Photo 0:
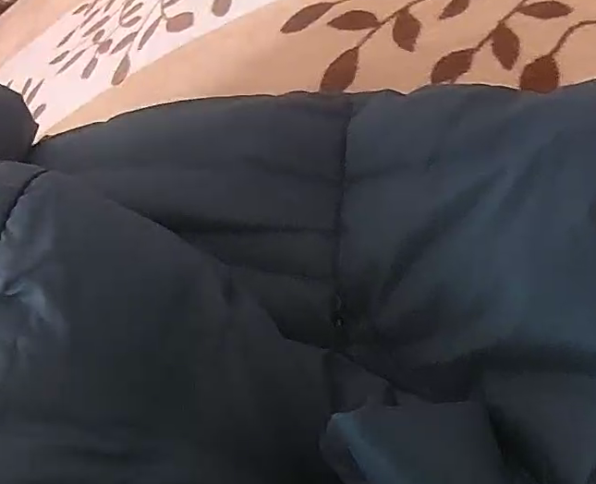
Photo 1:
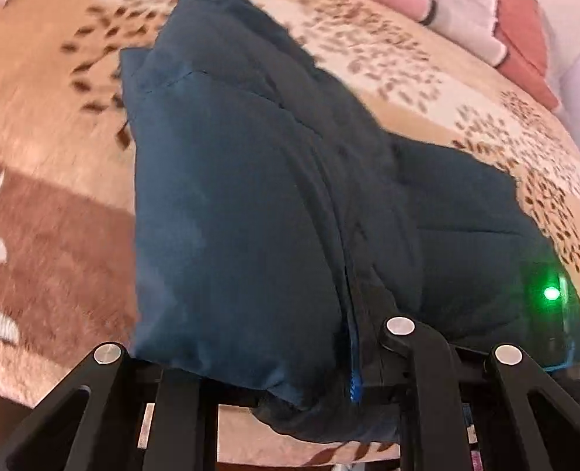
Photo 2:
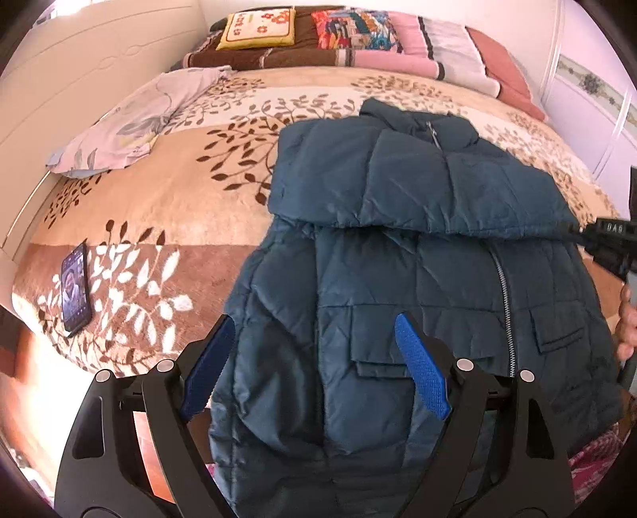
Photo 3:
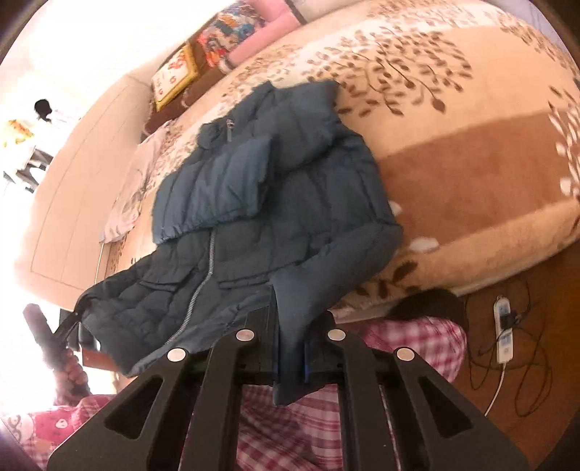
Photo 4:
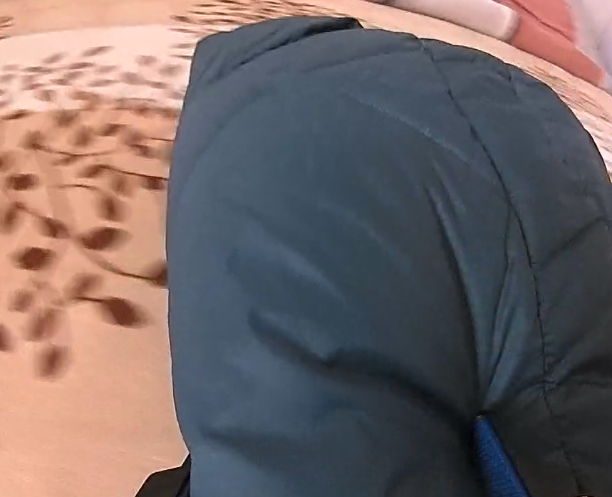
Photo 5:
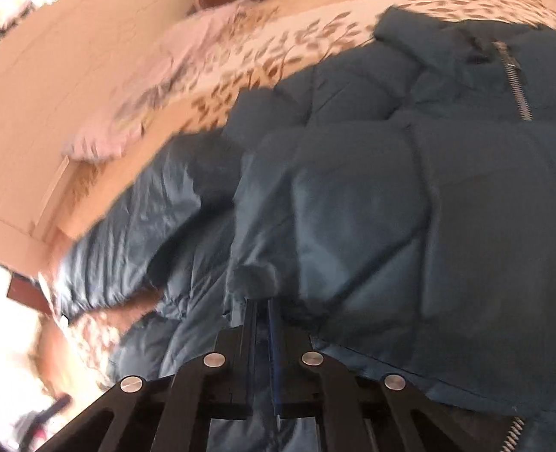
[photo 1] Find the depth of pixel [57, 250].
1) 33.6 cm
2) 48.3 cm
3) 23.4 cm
3) 23.4 cm
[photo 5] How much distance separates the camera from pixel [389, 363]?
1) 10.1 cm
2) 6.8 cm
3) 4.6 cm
1) 10.1 cm
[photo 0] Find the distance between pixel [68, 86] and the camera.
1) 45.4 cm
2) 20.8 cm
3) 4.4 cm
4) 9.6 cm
1) 45.4 cm
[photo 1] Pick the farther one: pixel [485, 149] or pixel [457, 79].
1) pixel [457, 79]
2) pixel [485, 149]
1) pixel [457, 79]
